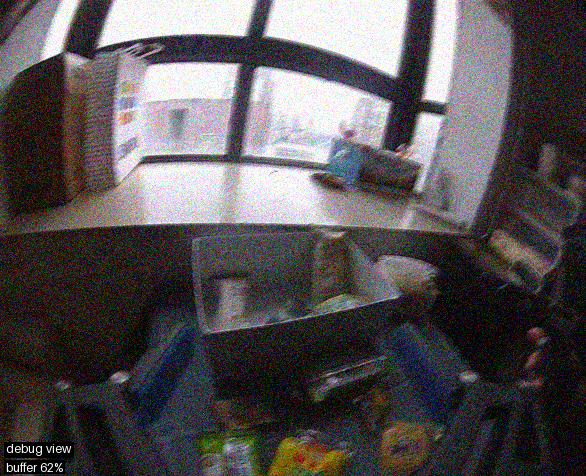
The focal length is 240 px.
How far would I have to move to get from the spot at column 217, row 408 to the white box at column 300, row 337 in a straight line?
147 millimeters
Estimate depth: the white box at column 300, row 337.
286 millimeters
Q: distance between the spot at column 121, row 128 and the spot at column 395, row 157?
919 millimeters
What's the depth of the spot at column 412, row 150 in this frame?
844 millimeters
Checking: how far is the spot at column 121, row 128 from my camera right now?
517 millimeters
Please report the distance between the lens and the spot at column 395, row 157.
801 millimeters
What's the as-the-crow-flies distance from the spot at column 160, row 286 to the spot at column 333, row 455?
428 millimeters
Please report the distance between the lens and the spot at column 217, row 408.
239 millimeters
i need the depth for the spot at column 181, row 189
557 millimeters
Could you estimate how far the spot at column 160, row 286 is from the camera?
432 millimeters
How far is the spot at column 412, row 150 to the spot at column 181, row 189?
846 millimeters
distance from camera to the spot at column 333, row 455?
187 millimeters
